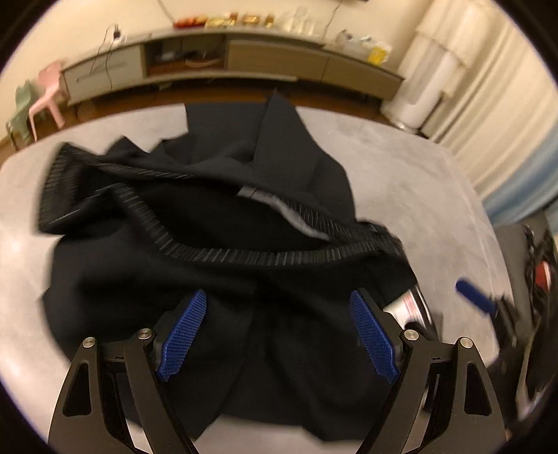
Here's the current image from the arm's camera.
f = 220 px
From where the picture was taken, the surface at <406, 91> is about 121.1 cm away.
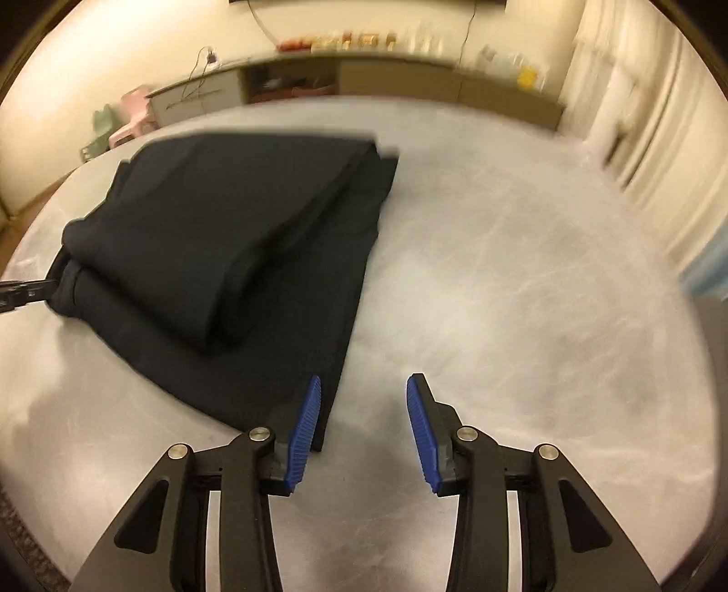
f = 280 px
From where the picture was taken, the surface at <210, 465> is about 6.4 cm away.
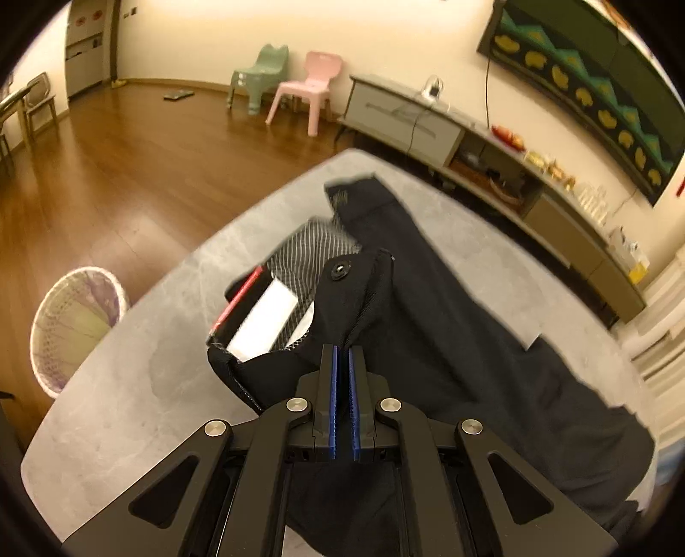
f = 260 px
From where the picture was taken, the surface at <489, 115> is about 115.9 cm away.
